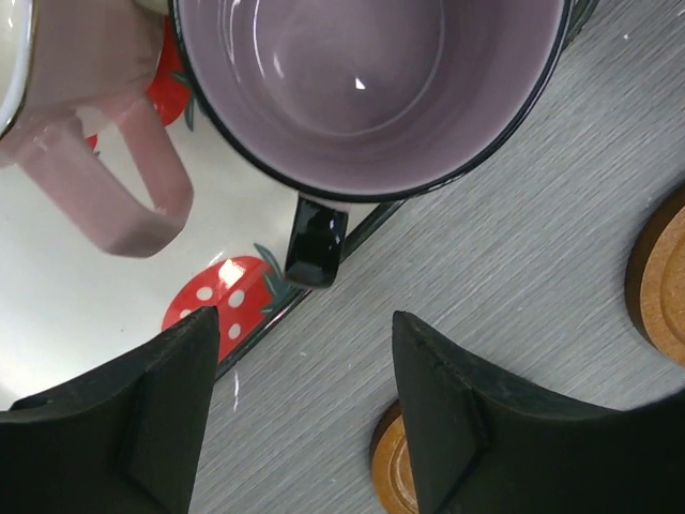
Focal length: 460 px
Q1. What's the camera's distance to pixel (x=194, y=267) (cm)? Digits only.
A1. 21.0

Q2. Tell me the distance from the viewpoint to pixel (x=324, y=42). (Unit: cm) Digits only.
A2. 18.3

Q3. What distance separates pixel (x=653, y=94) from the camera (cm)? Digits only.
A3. 19.9

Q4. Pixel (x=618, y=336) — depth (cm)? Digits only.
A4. 24.0

